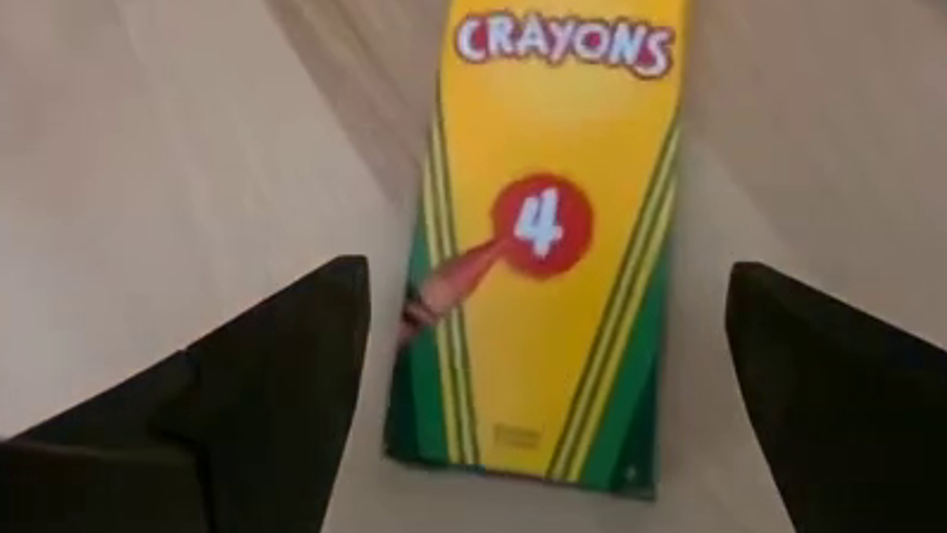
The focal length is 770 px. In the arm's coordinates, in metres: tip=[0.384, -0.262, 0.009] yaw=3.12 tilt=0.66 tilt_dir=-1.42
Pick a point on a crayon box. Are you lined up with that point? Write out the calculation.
Crayon box: pixel (538, 265)
Going straight down, the gripper lands at: (545, 292)
Gap right in the picture ≈ -0.001 m
Gap up in the picture ≈ 0.004 m
Picture right, in the arm's axes = (cos(yaw), sin(yaw)) = (cos(3.12), sin(3.12)) = (-1.000, 0.022)
Picture up, in the arm's axes = (-sin(yaw), cos(yaw)) = (-0.022, -1.000)
Move = gap right · picture right + gap up · picture up = -0.001 · (-1.000, 0.022) + 0.004 · (-0.022, -1.000) = (0.001, -0.004) m
Target = tip + move = (0.384, -0.262) + (0.001, -0.004) = (0.385, -0.266) m
Length of the move = √(0.001² + (-0.004)²) = 0.004 m
Lined up (within 0.02 m)? 0.004 < 0.02, so yes
